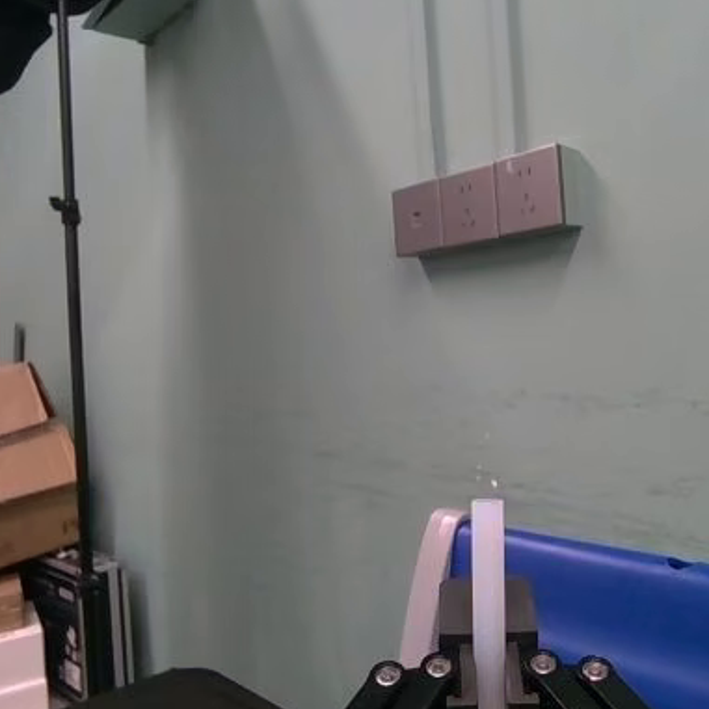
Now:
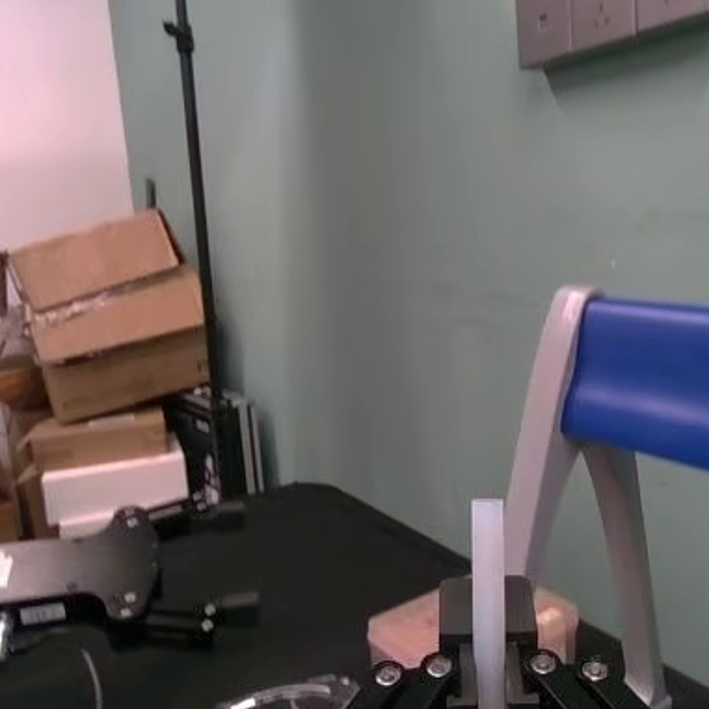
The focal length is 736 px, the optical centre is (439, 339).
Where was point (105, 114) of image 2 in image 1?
out of view
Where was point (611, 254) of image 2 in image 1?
[484, 427]
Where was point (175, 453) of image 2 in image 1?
[32, 626]
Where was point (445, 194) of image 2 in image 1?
[328, 363]
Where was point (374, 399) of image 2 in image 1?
[256, 563]
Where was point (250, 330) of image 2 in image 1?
[123, 488]
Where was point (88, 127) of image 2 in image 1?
out of view
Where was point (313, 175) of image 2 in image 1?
[196, 337]
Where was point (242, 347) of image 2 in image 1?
[114, 505]
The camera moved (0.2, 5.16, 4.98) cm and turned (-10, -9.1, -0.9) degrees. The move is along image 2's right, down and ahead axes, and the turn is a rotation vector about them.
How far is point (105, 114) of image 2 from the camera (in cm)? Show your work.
Same point in image 1: out of view, so can't triangulate
Depth by eye ≈ 244.5 cm
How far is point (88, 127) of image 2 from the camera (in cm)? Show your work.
Same point in image 1: out of view, so can't triangulate
Depth by eye ≈ 242.2 cm
